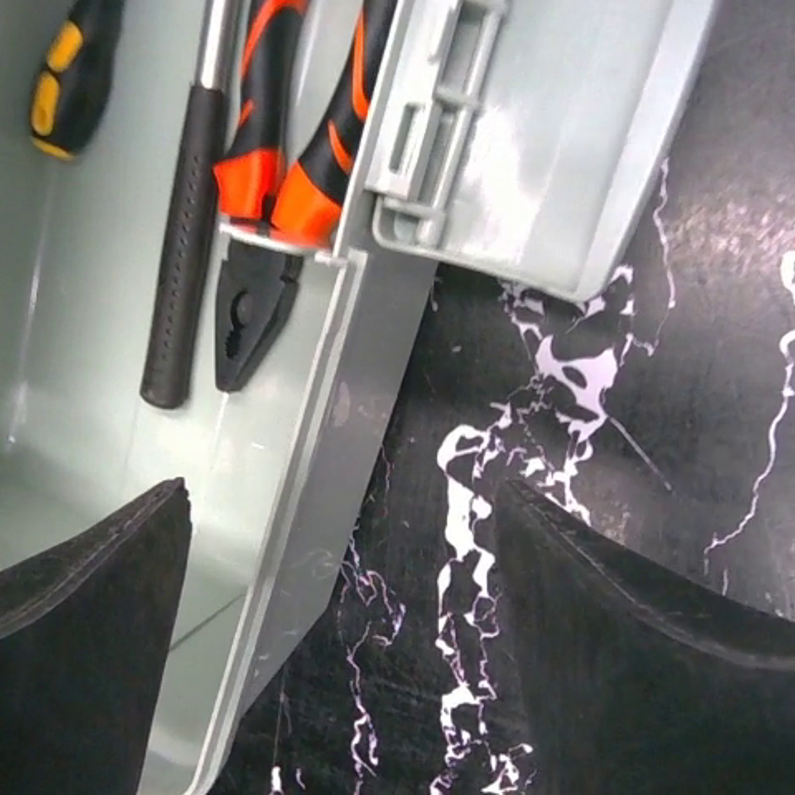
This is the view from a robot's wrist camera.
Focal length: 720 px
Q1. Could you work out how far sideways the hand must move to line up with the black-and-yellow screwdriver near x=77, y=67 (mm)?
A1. From here, 104 millimetres to the left.

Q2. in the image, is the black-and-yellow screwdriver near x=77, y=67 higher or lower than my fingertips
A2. In the image, the black-and-yellow screwdriver near x=77, y=67 appears higher than the fingertips.

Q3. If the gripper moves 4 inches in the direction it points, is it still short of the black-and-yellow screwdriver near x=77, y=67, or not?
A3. yep

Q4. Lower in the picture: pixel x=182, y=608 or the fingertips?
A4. Pixel x=182, y=608 is lower in the picture.

